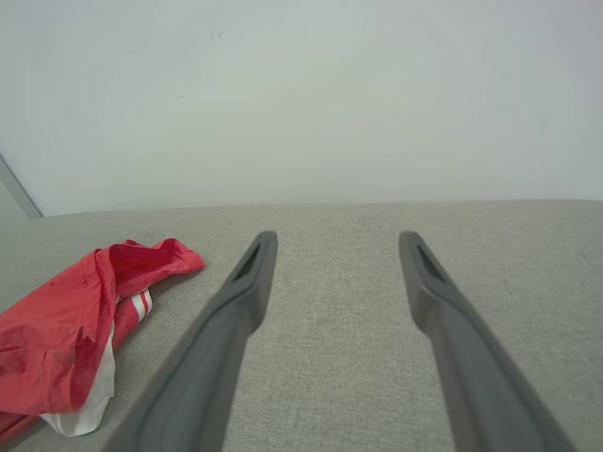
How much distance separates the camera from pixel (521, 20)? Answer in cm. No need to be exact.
Pixel (521, 20) sits about 41 centimeters away.
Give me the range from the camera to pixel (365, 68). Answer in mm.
Looks like 496 millimeters.
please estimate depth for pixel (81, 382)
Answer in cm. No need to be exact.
I'd estimate 22 centimeters.
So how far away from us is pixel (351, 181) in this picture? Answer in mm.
Its depth is about 609 millimeters.
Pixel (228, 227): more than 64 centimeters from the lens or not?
nope
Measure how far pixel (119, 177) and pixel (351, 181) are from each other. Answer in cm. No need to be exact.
Estimated: 54 centimeters.
